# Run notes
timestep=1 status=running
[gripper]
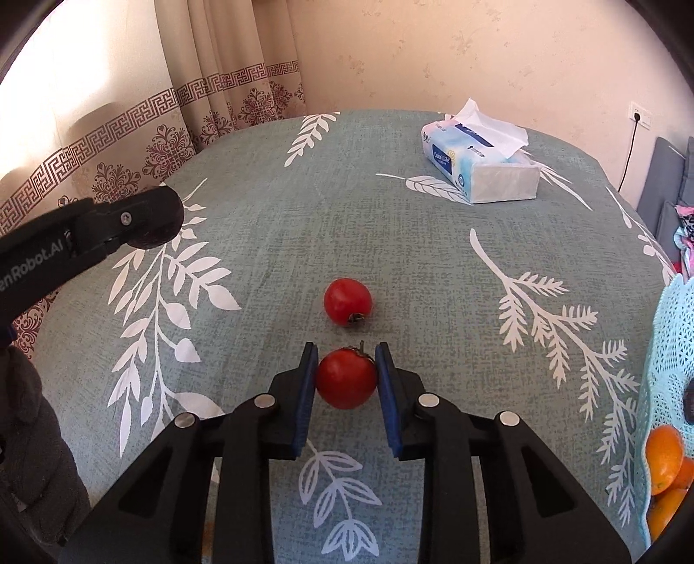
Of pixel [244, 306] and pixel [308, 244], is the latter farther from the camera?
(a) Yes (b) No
a
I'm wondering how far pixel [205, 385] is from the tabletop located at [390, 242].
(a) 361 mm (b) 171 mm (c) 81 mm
b
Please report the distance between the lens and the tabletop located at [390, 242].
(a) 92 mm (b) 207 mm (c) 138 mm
b
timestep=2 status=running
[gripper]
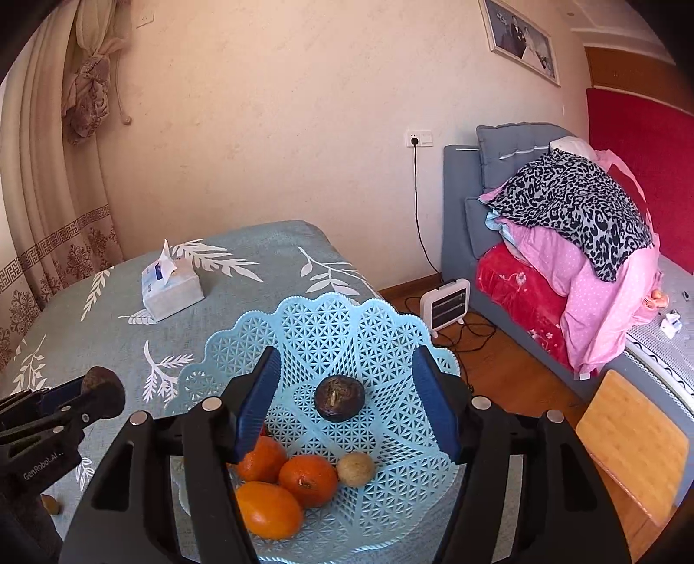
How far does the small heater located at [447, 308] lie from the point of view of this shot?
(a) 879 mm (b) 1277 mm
b
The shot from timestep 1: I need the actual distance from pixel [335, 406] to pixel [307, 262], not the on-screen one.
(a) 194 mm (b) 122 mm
b
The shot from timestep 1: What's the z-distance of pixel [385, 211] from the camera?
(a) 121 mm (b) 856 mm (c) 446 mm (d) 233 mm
d
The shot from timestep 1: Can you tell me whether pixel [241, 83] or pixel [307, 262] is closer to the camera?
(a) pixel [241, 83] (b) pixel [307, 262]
b
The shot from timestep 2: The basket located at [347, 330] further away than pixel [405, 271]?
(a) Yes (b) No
b
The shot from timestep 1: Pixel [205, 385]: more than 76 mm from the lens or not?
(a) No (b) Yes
b
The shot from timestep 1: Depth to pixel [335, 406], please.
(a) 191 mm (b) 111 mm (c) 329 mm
b
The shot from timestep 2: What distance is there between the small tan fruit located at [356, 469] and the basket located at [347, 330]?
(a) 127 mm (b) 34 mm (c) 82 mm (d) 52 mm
a
